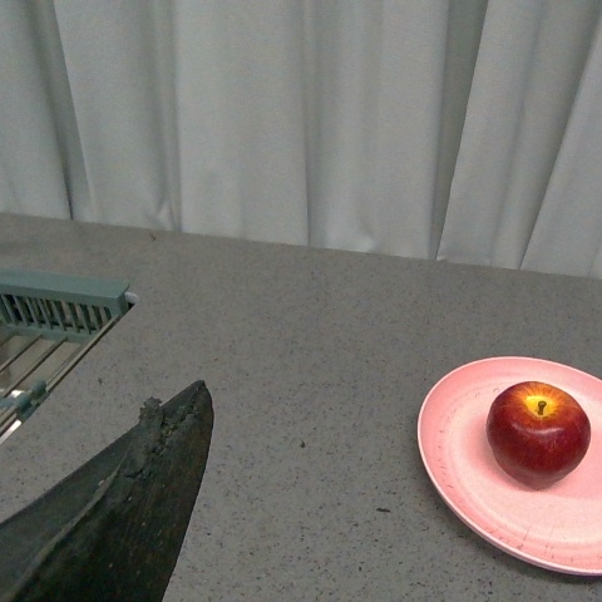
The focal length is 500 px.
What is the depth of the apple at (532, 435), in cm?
40.4
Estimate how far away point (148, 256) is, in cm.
75.1
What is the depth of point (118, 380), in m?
0.52
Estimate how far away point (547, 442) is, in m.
0.38
